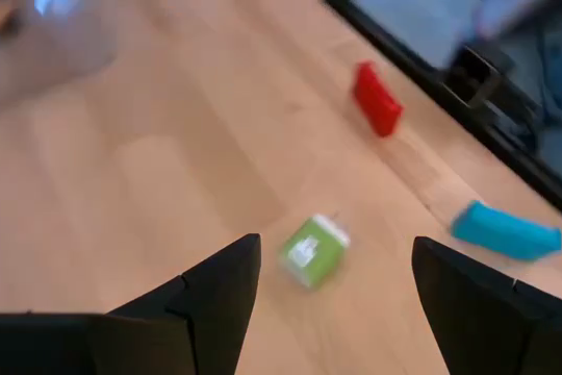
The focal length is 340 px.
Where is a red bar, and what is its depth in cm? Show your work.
Position in the image: (377, 99)
Edge pixels: (356, 68), (395, 130)
Size in the image = √((395 - 356)² + (130 - 68)²) = 73 px
Actual size ≈ 6.8 cm
Depth = focal length · actual size / size in the image = 340 · 6.8 / 73 = 31.7 cm
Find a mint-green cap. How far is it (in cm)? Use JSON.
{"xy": [313, 250], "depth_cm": 21.5}
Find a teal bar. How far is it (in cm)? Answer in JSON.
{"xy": [507, 231], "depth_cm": 22.9}
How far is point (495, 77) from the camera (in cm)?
27.8
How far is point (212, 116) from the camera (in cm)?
30.4
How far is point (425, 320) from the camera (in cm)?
22.7
